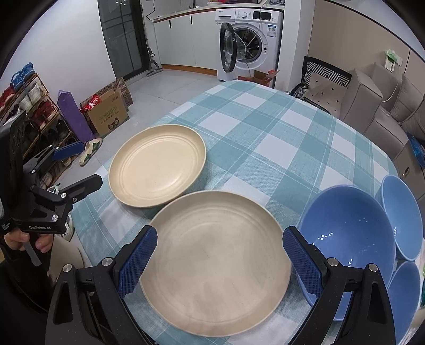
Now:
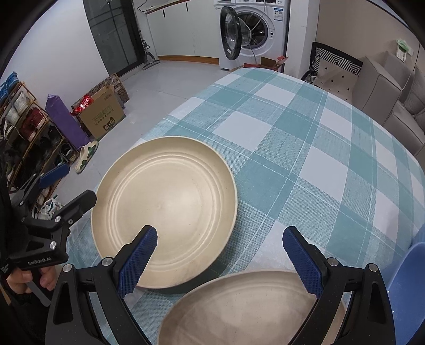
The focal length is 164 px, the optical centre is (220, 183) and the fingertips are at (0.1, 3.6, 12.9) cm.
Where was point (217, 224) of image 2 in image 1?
[192, 175]
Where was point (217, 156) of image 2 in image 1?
[199, 136]
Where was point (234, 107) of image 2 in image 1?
[216, 108]
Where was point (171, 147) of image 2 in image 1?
[169, 131]
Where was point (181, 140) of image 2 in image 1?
[176, 127]
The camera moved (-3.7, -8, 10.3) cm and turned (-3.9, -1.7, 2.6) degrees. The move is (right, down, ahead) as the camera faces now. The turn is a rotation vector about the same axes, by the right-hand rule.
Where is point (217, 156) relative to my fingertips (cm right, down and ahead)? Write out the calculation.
Same point in image 1: (199, 136)
Lens distortion: too large to triangulate
Estimated depth ≈ 19.9 cm
Right of the camera = (x - centre x) × depth / focal length = (217 - 220) × 19.9 / 164 = -0.4 cm
Down from the camera = (y - centre y) × depth / focal length = (156 - 183) × 19.9 / 164 = -3.3 cm
Offset = (right, down, depth) - fingertips = (-0.4, -3.3, 19.9) - (0.1, 3.6, 12.9) = (-0.5, -6.9, 7.0) cm
Between the fingers? no
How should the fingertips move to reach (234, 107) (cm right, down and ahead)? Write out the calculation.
Same point in image 1: (216, 108)
Lens distortion: too large to triangulate
Estimated depth ≈ 29.1 cm
Right of the camera ≈ 2.8 cm
Down from the camera ≈ -14.8 cm
Offset = (right, down, depth) - fingertips = (2.8, -14.8, 29.1) - (0.1, 3.6, 12.9) = (2.7, -18.4, 16.2) cm
Between the fingers? no
